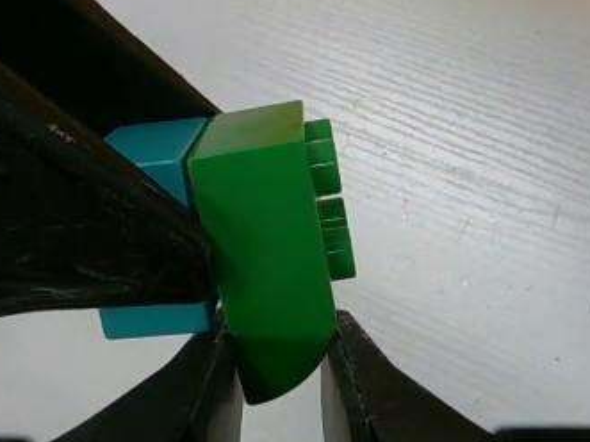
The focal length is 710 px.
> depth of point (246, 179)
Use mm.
114 mm
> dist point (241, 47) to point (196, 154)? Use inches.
10 in
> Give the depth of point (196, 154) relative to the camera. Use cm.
11 cm
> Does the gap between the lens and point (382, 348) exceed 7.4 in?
yep
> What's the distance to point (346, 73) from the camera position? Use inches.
13 in
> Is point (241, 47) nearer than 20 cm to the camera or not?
nope
